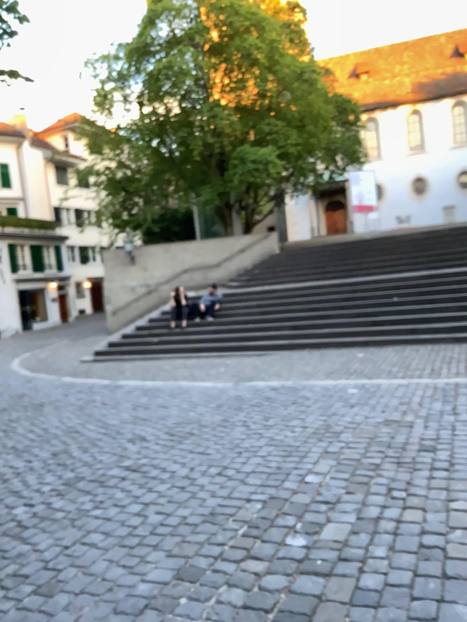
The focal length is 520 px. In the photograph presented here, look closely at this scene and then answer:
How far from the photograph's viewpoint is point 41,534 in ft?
10.7

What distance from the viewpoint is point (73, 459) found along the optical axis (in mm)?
4742

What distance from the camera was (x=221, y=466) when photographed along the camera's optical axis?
414 cm

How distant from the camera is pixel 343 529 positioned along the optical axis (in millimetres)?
2891

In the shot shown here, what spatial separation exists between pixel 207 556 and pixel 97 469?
6.30ft

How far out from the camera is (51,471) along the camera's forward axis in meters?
4.48

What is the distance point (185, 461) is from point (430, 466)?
6.27 ft

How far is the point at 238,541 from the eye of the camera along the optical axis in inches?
114

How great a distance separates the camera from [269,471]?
154 inches

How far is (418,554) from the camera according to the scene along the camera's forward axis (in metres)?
2.57

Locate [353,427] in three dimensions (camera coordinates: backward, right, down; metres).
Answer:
(-4.82, 1.10, 1.14)

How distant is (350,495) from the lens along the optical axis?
3.33m

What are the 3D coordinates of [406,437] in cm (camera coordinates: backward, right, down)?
(-438, 145, 111)

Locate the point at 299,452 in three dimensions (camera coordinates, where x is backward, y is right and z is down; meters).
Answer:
(-4.30, 0.55, 1.21)
